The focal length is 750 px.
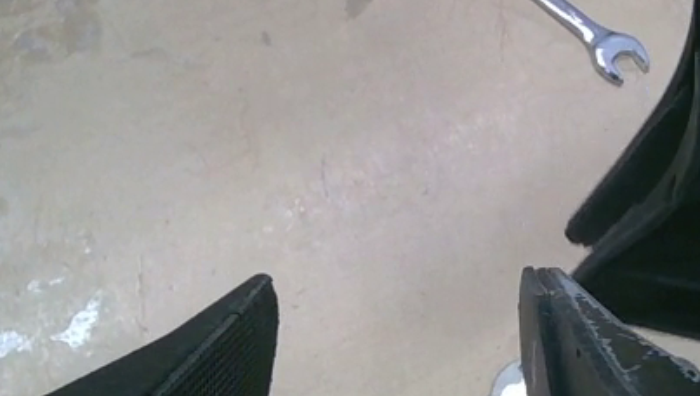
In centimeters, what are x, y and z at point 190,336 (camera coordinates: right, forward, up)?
(-2.2, 10.8, -1.9)

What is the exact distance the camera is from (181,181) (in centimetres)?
42.5

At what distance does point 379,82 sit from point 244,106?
0.08 m

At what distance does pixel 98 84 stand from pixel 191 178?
8.3 centimetres

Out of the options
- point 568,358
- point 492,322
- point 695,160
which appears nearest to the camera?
point 568,358

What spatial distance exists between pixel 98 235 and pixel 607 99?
303mm

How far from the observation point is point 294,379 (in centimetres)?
38.4

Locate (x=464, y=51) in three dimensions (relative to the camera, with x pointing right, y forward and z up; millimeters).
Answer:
(72, 459, 92)

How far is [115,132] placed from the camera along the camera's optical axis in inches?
17.20

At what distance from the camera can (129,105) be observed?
0.44m

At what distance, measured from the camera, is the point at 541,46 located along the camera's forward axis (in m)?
0.46

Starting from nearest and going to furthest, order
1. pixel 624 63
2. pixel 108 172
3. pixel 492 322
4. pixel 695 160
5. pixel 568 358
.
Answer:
pixel 568 358 → pixel 695 160 → pixel 492 322 → pixel 108 172 → pixel 624 63

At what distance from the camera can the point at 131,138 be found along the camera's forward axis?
0.44 metres

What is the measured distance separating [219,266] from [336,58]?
144 millimetres

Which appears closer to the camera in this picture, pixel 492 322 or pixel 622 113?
pixel 492 322

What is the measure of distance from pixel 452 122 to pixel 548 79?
2.74 inches

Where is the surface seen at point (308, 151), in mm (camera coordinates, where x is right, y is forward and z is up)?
(-22, 432, 27)

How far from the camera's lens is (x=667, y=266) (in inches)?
9.26

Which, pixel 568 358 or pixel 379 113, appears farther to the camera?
pixel 379 113

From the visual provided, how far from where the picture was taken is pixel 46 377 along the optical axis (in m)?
0.39

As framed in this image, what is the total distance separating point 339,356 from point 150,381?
0.30m

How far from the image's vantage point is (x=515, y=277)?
0.40 m
